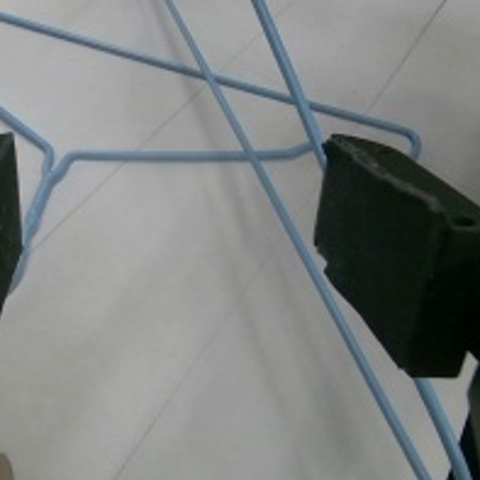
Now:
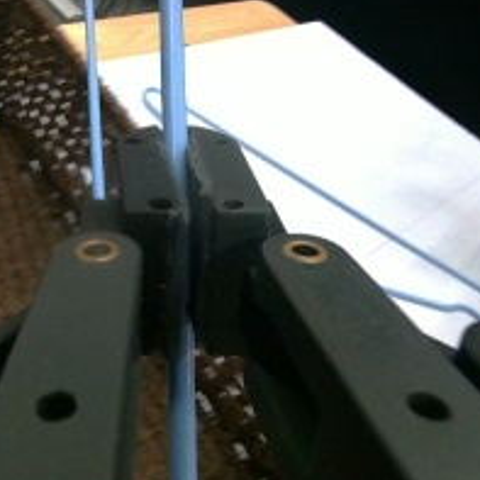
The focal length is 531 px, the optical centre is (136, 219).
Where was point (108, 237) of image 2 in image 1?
on the gripper
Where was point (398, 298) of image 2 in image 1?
[219, 163]
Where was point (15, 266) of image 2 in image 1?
out of view
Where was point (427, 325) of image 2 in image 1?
[261, 188]
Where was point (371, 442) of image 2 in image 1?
on the gripper
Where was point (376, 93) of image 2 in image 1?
out of view
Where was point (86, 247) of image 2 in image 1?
on the gripper
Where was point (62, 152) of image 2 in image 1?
out of view
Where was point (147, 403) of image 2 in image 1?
out of view
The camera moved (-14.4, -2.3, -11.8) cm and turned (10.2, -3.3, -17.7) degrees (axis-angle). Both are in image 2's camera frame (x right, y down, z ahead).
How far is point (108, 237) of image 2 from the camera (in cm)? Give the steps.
Same point in image 1: it moves with the camera, so can't triangulate
Depth ≈ 8.3 cm
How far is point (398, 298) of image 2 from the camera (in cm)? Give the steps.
Same point in image 1: (219, 163)
Lens distortion: small
Without the rotation = (219, 163) rotated by (-10.2, 3.3, 17.7) degrees = (249, 289)
Shift in x = 249 − 398 = -149 px
Pixels from centre = 249 − 136 = 113 px
Depth = (focal length × move right − pixels from centre × move ahead) / shift = (531 × (-14.4) − 113 × (-11.8)) / (-149) = (-7646.4 − (-1333.4)) / (-149) = -6313 / (-149) = 42.4 cm
